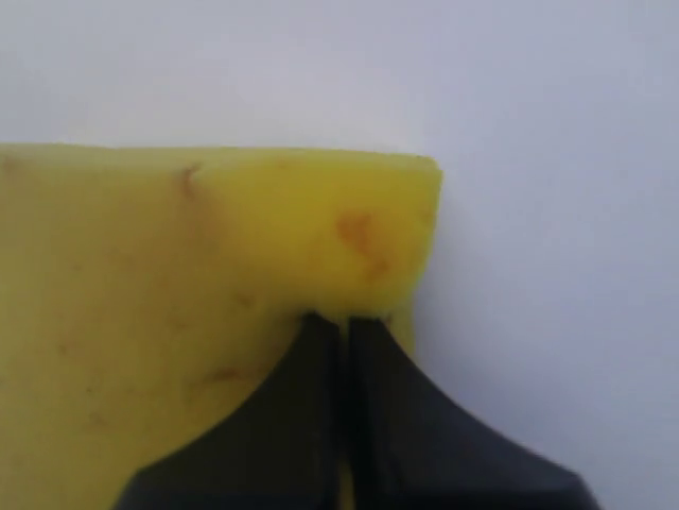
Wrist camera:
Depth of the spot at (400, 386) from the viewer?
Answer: 8.2 cm
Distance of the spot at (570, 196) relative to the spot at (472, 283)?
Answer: 3.8 cm
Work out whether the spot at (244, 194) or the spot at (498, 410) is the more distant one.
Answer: the spot at (498, 410)
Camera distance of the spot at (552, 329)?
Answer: 16.6 cm
